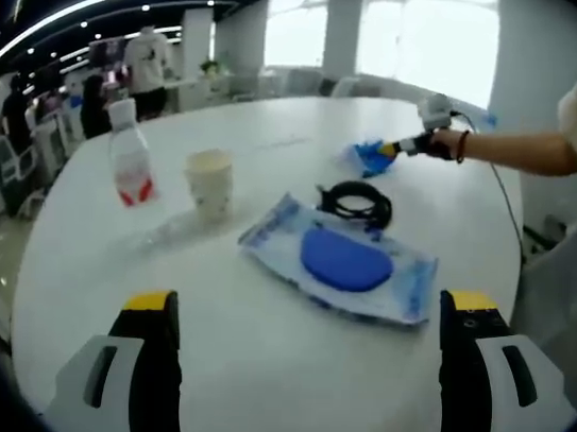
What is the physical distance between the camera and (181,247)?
0.253 m

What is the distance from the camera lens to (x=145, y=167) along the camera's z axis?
8.01 inches

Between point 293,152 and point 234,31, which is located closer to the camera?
point 293,152

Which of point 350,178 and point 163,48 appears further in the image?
point 163,48

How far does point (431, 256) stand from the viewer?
0.816ft

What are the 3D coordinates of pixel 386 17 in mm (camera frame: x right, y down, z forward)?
(1103, -2326, 1680)

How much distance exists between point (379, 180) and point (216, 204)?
0.983 feet

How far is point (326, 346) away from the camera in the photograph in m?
0.169

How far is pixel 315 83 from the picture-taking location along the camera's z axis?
2.289m

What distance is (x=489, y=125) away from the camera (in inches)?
37.12

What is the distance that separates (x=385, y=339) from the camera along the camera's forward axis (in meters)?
0.170

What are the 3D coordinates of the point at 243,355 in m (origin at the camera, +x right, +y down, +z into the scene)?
(-0.039, 0.117, 0.161)

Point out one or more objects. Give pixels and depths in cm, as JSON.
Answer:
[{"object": "blue-pad pouch", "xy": [339, 261], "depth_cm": 23.2}]

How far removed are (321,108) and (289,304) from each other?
93.4cm

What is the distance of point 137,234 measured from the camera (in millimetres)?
264

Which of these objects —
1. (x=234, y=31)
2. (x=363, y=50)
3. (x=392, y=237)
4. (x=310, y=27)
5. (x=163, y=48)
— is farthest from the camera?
(x=234, y=31)

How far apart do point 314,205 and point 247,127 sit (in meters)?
0.429

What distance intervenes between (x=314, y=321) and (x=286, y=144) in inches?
17.08
